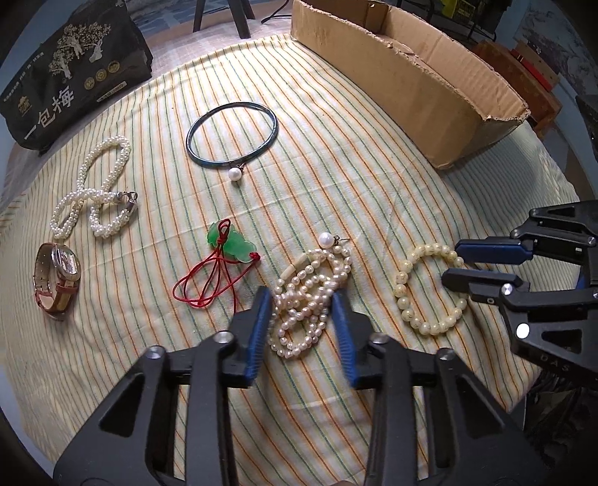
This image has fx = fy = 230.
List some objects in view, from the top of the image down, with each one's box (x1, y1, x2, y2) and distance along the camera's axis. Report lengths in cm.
pearl earring: [228, 164, 244, 182], 13.6 cm
green jade pendant: [207, 222, 256, 263], 12.4 cm
pearl earring: [318, 232, 349, 249], 12.7 cm
white pearl necklace: [267, 233, 352, 359], 11.9 cm
white pearl necklace: [394, 243, 468, 336], 12.9 cm

